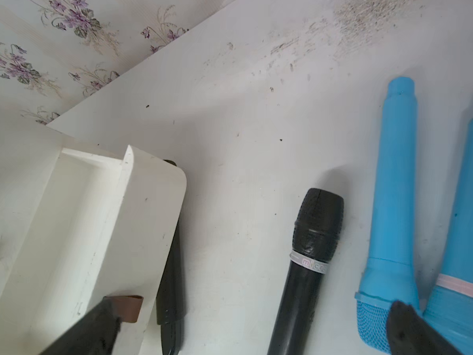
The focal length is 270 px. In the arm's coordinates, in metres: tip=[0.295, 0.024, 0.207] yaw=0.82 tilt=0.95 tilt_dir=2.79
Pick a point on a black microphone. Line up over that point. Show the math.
Black microphone: at (305, 289)
Spot straight below the gripper: (346, 295)
Error right in the picture ≈ -0.033 m
Error up in the picture ≈ 0.005 m
Picture right, in the arm's axes = (cos(yaw), sin(yaw)) = (cos(0.82), sin(0.82)) = (0.682, 0.731)
Picture up, in the arm's axes = (-sin(yaw), cos(yaw)) = (-0.731, 0.682)
Move = error right × picture right + error up × picture up = -0.033 × (0.682, 0.731) + 0.005 × (-0.731, 0.682) = (-0.026, -0.021) m
Target = tip + move = (0.295, 0.024) + (-0.026, -0.021) = (0.269, 0.003) m
Length of the move = √((-0.026)² + (-0.021)²) = 0.033 m
Lined up before moving (within 0.02 m)? 0.033 ≥ 0.02, so no
